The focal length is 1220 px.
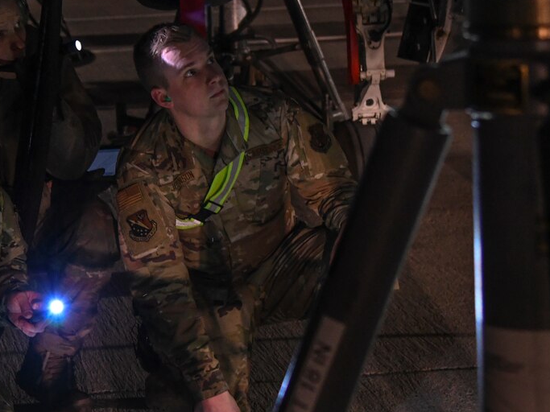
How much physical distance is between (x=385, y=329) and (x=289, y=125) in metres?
0.90

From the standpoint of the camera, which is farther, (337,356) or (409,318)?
(409,318)

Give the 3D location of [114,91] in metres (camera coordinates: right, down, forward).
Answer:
(-0.98, -0.70, 7.41)

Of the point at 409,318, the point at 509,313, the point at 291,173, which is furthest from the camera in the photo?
the point at 409,318

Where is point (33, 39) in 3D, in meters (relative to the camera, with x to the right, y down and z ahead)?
(-0.86, -0.60, 4.29)

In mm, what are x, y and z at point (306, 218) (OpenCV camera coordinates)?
(91, 37, 3688)

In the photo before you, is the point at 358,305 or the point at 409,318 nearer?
the point at 358,305

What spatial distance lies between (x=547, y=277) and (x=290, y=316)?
2.57m

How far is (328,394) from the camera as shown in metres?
0.97

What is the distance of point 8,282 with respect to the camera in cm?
322

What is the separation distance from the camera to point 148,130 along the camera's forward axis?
3287 millimetres

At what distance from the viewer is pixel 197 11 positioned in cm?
402

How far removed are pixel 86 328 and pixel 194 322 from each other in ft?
1.67

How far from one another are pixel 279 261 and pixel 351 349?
2491mm

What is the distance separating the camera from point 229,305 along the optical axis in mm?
3355

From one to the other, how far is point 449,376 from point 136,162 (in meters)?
1.14

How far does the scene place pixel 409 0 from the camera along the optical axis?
606 cm

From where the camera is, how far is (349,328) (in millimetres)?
968

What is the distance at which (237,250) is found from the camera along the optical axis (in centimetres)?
345

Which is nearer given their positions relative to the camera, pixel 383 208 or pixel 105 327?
pixel 383 208

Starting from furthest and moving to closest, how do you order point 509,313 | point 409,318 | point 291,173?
point 409,318
point 291,173
point 509,313

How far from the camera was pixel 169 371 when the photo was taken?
3273 millimetres

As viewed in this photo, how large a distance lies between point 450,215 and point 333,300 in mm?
4264
